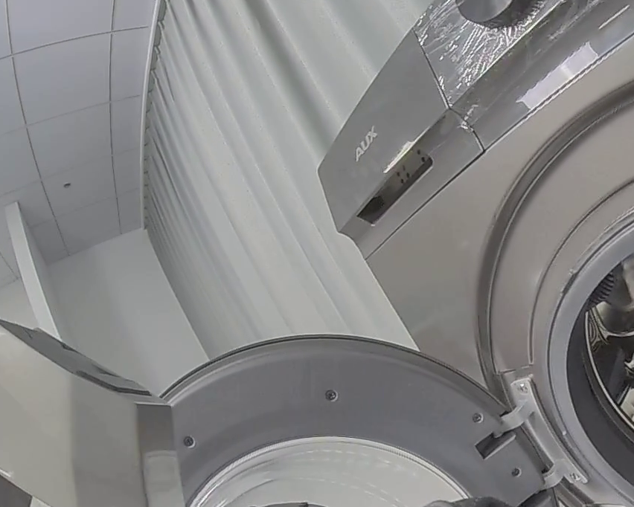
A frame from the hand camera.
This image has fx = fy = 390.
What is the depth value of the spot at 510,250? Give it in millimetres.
272 millimetres
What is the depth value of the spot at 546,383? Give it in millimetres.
274 millimetres
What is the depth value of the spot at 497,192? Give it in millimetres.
260 millimetres
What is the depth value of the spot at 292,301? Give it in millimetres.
1817 millimetres
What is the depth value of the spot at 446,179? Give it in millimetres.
294 millimetres
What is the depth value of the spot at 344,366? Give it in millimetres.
314 millimetres
